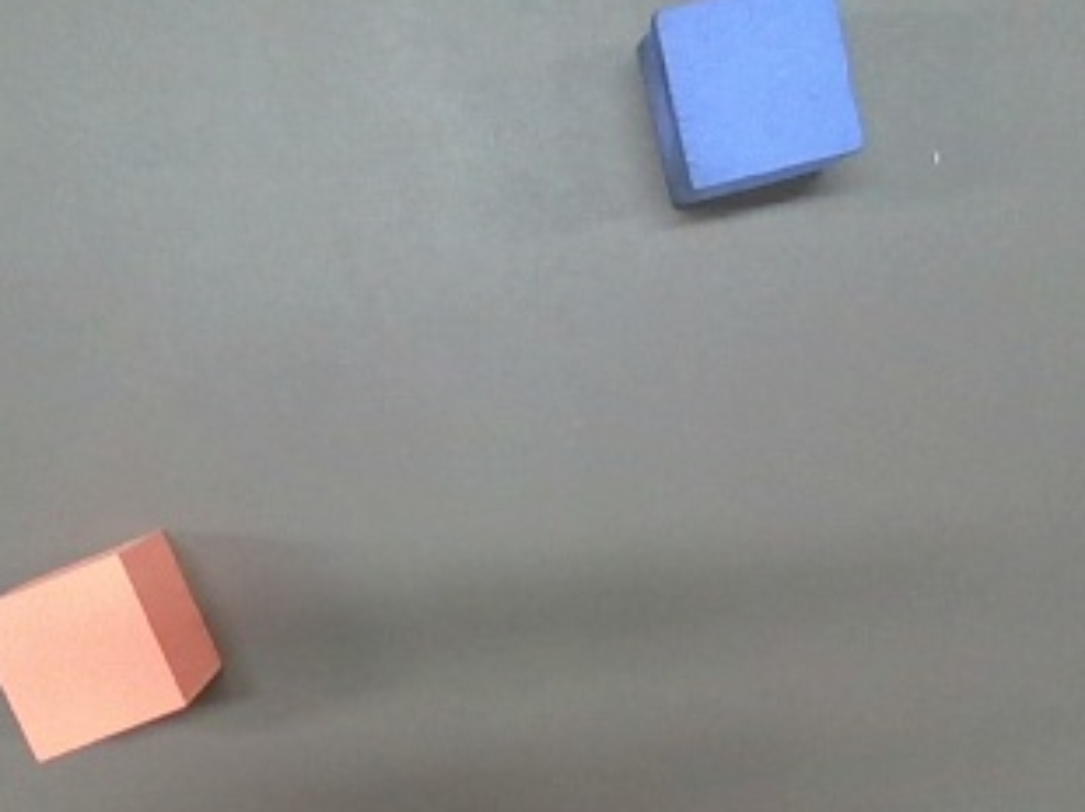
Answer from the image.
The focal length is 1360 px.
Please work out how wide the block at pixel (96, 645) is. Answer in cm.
Approximately 7.7cm
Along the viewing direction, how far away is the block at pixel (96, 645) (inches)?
Approximately 18.8in
